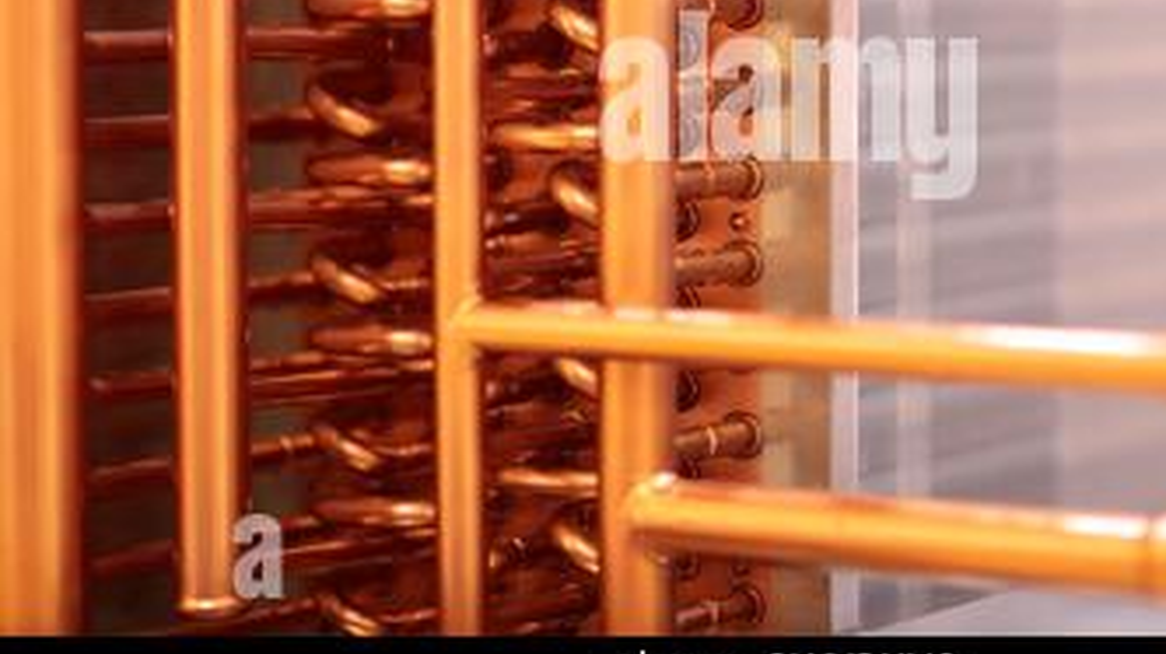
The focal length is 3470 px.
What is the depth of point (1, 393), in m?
1.060
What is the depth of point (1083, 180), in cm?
155.8
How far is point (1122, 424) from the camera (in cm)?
160.9
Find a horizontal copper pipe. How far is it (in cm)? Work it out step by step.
Location: (267, 211)
Edges: (85, 218), (428, 204)
Span in the image = √((428 − 85)² + (218 − 204)²) = 343 px
True span ≈ 12.4 cm
Distance from the camera = focal length × true span ÷ span in the image = 3470 × 12.4 ÷ 343 = 125.4 cm
